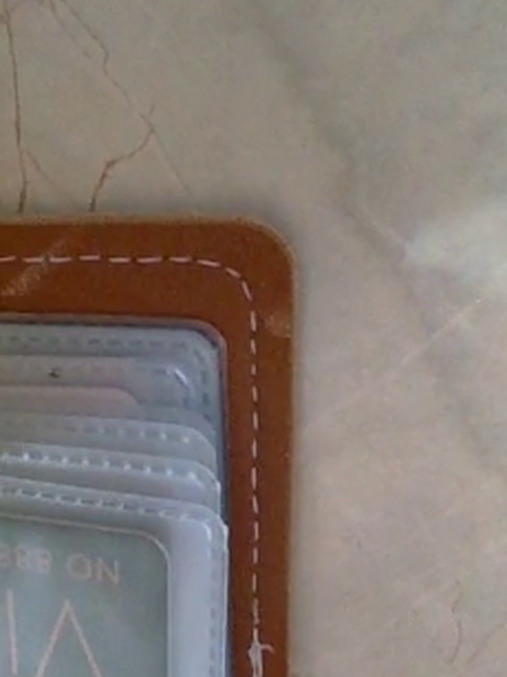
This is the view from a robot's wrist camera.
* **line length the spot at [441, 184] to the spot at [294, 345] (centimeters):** 1.9
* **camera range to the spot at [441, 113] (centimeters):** 7.7
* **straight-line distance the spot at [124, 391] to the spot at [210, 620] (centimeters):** 2.3
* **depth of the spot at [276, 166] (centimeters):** 8.1
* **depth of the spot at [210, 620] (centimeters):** 8.0
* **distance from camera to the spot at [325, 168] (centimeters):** 8.0
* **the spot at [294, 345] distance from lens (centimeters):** 8.4
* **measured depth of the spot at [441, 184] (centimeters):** 7.8
